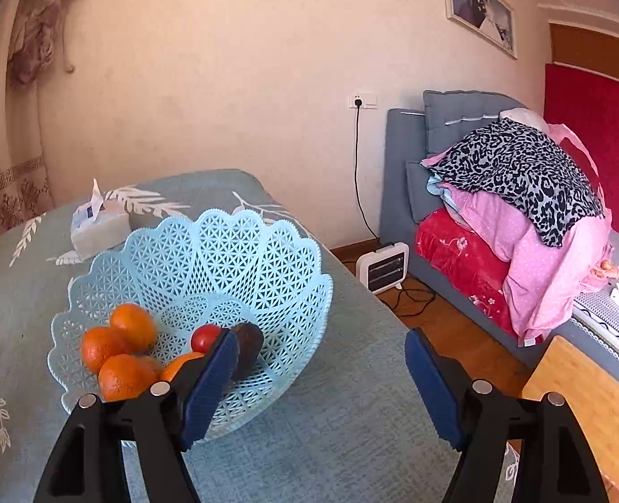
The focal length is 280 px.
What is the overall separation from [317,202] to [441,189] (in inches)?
25.05

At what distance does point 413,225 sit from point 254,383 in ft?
4.54

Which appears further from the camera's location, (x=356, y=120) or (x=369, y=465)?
(x=356, y=120)

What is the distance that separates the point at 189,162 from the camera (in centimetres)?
105.8

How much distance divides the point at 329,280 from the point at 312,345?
0.05m

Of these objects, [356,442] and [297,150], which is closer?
[356,442]

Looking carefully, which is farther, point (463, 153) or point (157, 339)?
point (463, 153)

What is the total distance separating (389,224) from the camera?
1.56 m

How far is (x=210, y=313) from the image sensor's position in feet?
0.71

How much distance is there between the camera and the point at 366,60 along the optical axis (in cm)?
115.0

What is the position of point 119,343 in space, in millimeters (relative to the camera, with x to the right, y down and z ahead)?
(-127, 59, 145)

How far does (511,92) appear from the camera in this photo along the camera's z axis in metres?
1.68

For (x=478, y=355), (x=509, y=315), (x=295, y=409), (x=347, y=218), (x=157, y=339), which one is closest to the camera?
(x=295, y=409)

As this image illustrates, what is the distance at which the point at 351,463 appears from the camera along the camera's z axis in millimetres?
114

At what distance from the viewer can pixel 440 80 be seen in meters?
1.37

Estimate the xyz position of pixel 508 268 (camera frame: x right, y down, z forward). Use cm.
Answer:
(80.7, 6.3, 91.6)

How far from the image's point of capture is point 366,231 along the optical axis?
1656mm

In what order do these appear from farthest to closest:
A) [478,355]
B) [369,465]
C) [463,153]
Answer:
[463,153] > [478,355] > [369,465]

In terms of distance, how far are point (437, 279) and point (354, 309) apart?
1226 millimetres

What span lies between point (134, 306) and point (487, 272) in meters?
1.19

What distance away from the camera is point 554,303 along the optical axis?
67.9 cm

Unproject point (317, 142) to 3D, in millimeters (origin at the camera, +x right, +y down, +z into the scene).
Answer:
(37, -528, 1270)

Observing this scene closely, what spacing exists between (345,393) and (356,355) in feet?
0.10
